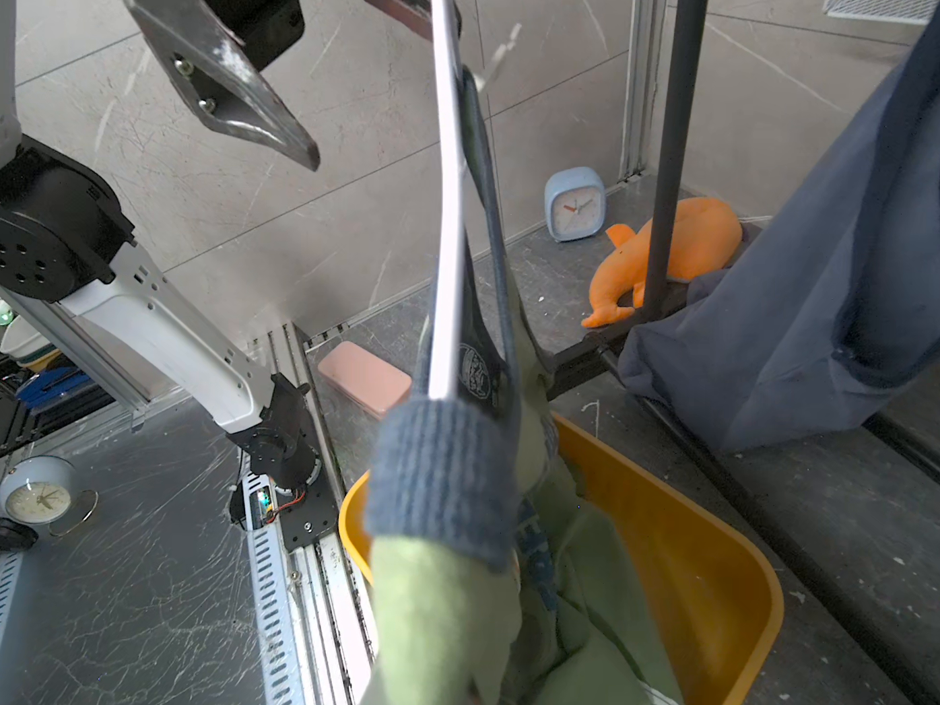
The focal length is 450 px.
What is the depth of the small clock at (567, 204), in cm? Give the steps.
Real size ≈ 9.7 cm
Opposite edges: (544, 209), (605, 197)
Size in the image = sqrt((605 - 544)^2 + (209 - 197)^2) = 62 px
Depth = focal length * real size / size in the image = 450 * 9.7 / 62 = 70.4 cm
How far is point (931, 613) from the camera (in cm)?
36.9
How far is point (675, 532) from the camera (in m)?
0.418
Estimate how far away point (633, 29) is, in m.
0.735
